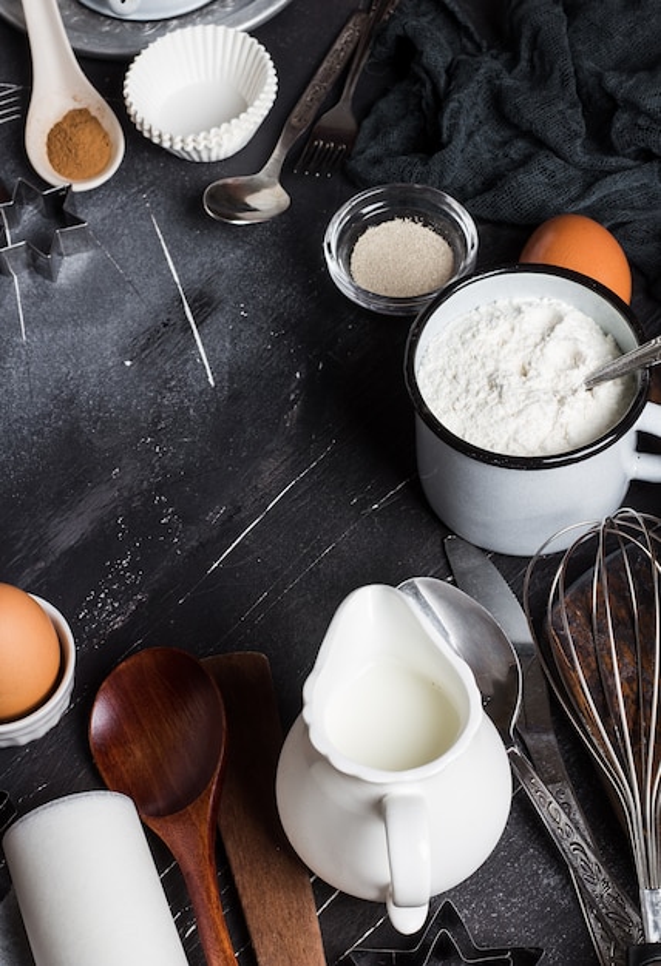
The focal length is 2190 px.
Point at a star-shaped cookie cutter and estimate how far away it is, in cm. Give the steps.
Position in the image: (447, 948)
Endpoints: (354, 949), (542, 949)
Apparent span = 542 - 354 = 188 px
Physical span ≈ 6.7 cm
Depth = focal length · physical span / apparent span = 2190 · 6.7 / 188 = 78.0 cm
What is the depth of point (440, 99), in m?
0.948
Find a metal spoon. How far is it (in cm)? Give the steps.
Position in the image: (502, 713)
Endpoints: (431, 577), (626, 945)
Apparent span = √((626 - 431)² + (945 - 577)²) = 416 px
Physical span ≈ 15.4 cm
Depth = focal length · physical span / apparent span = 2190 · 15.4 / 416 = 81.1 cm
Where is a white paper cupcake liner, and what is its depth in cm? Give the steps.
Position in the image: (201, 91)
Endpoints: (127, 107), (275, 76)
Apparent span = √((275 - 127)² + (107 - 76)²) = 151 px
Physical span ≈ 6.6 cm
Depth = focal length · physical span / apparent span = 2190 · 6.6 / 151 = 95.7 cm
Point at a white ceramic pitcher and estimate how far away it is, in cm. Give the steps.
Position in the image: (391, 761)
Endpoints: (376, 585), (406, 931)
Apparent span = √((406 - 376)² + (931 - 585)²) = 347 px
Physical span ≈ 11.7 cm
Depth = focal length · physical span / apparent span = 2190 · 11.7 / 347 = 73.8 cm
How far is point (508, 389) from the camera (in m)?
0.815
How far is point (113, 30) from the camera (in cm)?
98.8
